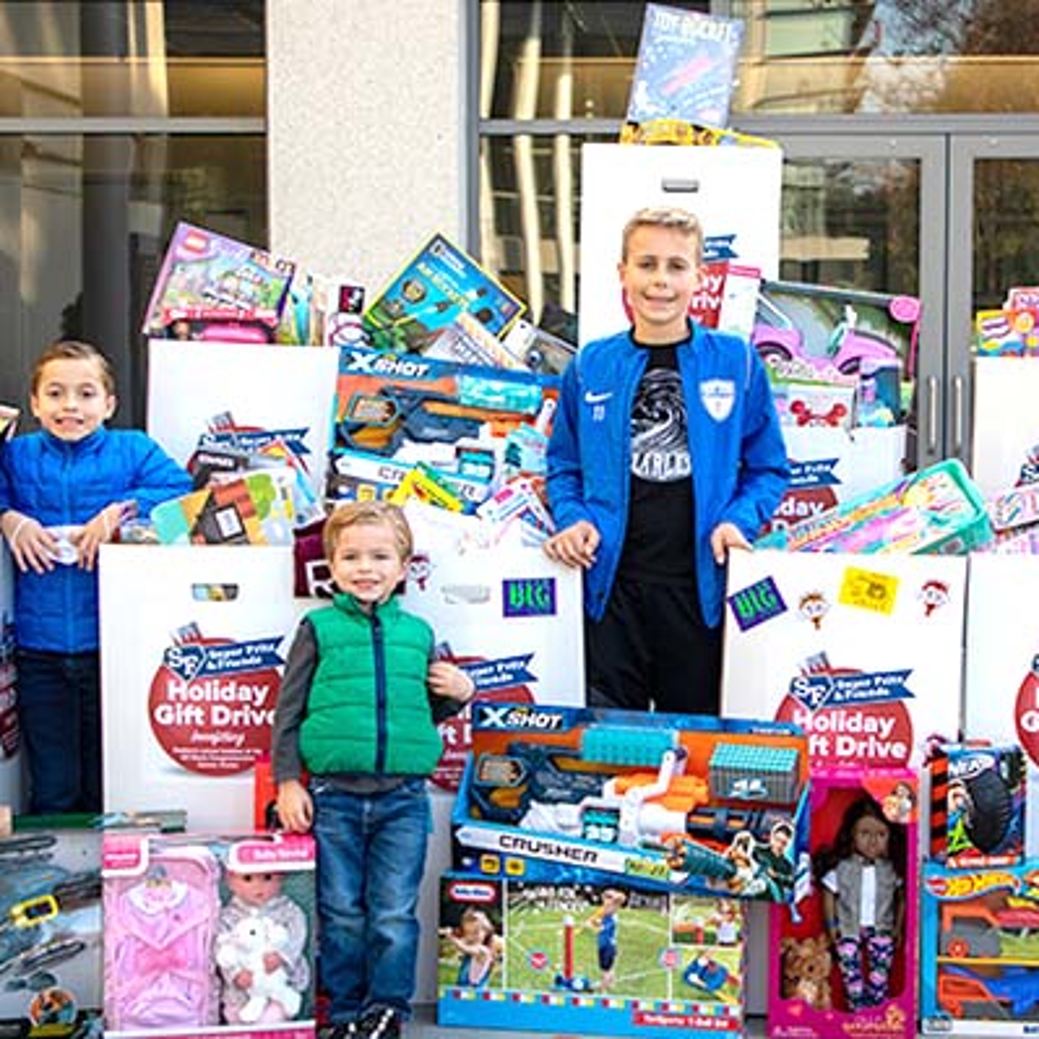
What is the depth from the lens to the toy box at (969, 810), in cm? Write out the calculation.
Edge pixels: (976, 742), (976, 862)
Actual size parallel to the image plane ≈ 25.0 cm
Size in the image = 862 − 742 = 120 px
Focal length ≈ 1730 px
Depth = focal length × actual size / size in the image = 1730 × 25.0 / 120 = 360.4 cm
